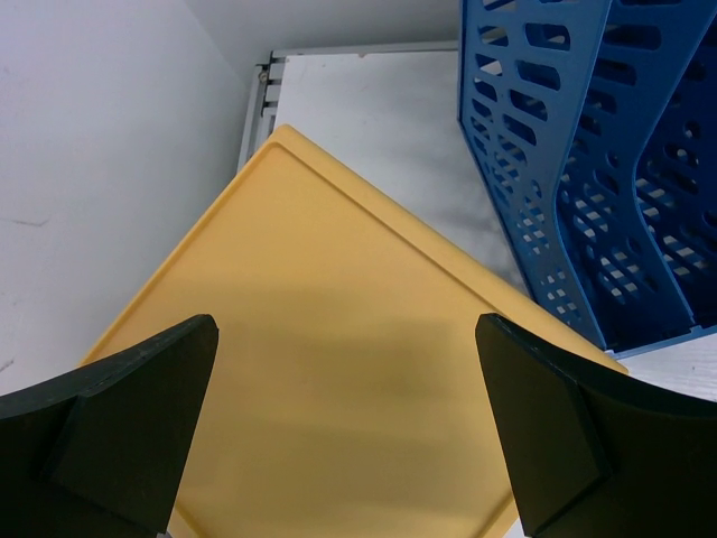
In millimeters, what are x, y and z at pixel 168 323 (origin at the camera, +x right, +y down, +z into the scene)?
(-93, 23, 211)

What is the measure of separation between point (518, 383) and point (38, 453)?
0.331ft

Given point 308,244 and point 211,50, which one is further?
point 211,50

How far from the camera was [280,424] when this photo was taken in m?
0.192

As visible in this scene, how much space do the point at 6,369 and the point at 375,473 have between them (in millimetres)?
312

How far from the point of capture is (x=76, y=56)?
1.211 ft

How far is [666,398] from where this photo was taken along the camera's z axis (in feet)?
0.244

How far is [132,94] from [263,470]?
0.400m

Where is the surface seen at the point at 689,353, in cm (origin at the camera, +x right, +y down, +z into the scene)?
(26.9, 6.4, 35.5)

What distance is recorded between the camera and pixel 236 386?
0.199 meters

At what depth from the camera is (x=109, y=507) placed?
8.8 cm

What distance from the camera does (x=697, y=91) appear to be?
0.263 m

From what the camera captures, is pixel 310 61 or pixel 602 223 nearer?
pixel 602 223

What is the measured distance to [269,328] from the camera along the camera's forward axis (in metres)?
0.201

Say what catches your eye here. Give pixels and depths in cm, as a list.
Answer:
- rack (583, 168): 30.4 cm

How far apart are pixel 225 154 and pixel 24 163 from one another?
27.6 centimetres

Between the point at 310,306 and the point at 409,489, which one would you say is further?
the point at 310,306

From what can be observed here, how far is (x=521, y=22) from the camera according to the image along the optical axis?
0.729 ft
